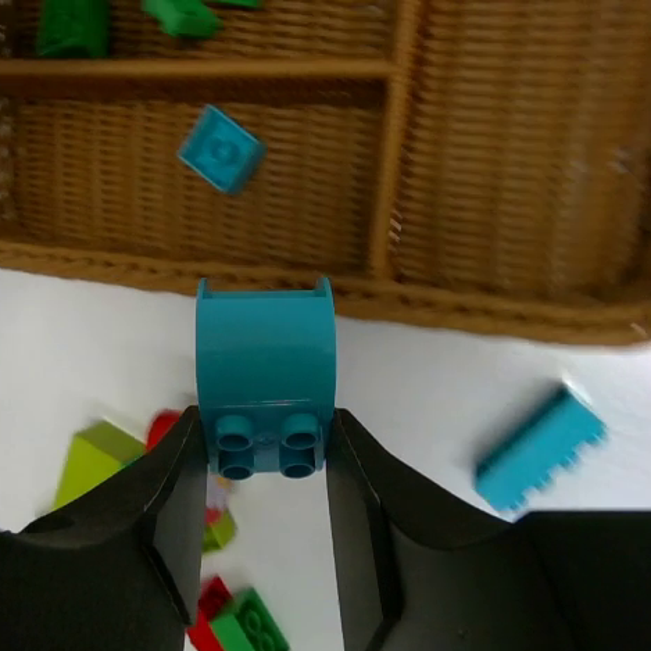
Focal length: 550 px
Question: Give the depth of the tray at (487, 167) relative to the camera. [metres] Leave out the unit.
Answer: 0.260

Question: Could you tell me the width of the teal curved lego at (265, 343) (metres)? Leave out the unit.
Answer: 0.033

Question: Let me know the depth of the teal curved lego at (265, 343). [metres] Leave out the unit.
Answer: 0.131

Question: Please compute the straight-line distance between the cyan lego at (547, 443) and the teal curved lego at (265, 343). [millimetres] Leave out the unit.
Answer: 177

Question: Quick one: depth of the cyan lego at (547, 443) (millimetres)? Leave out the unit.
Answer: 247

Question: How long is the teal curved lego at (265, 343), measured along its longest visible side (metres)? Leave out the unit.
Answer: 0.046

